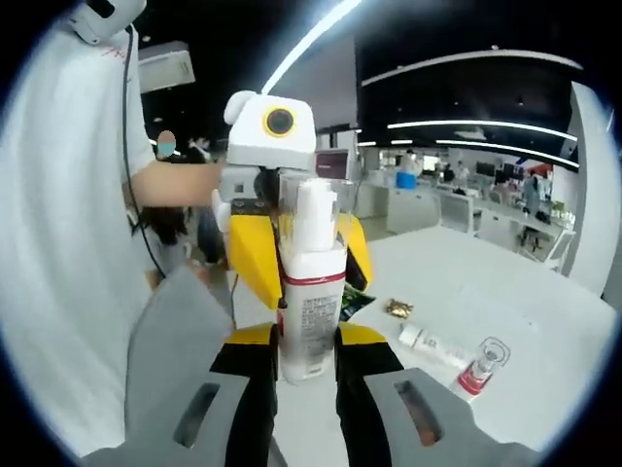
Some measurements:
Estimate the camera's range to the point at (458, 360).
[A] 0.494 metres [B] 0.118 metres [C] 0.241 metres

[C]

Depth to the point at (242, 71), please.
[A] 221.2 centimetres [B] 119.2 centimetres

[A]

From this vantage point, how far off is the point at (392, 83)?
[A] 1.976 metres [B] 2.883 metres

[B]

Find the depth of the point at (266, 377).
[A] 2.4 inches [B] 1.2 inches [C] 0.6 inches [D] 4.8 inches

[A]

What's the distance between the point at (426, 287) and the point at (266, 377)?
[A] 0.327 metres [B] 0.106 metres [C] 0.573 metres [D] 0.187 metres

[C]

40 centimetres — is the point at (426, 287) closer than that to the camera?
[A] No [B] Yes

[A]

